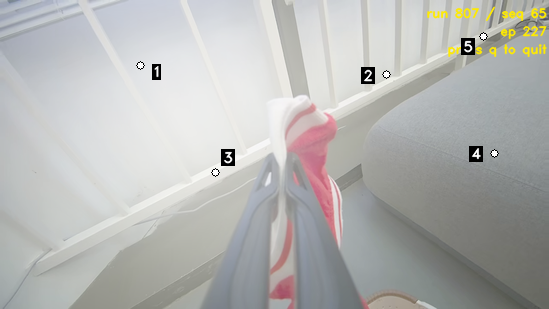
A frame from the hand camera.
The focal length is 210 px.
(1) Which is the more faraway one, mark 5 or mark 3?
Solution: mark 5
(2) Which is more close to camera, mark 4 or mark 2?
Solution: mark 4
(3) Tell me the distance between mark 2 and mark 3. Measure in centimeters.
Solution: about 90.8 centimeters
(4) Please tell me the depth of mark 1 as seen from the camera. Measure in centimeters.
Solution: about 66.3 centimeters
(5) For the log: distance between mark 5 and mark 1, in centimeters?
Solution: about 172.2 centimeters
